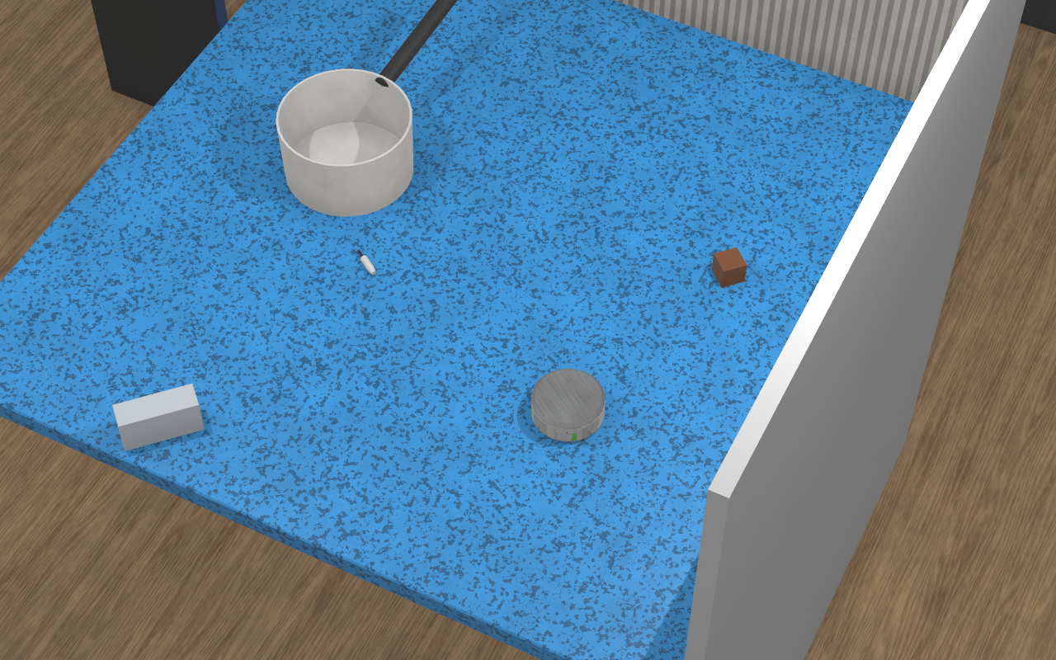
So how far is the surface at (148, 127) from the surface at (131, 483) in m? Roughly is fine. 0.8 m
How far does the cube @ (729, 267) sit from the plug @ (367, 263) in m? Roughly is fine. 0.4 m
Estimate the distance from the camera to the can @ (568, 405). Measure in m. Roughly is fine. 2.2 m
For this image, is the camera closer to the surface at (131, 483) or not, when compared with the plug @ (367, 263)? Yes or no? no
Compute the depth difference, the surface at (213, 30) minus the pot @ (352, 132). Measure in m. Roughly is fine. 1.1 m
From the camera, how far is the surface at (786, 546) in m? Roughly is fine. 2.2 m
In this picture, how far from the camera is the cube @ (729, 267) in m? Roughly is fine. 2.3 m
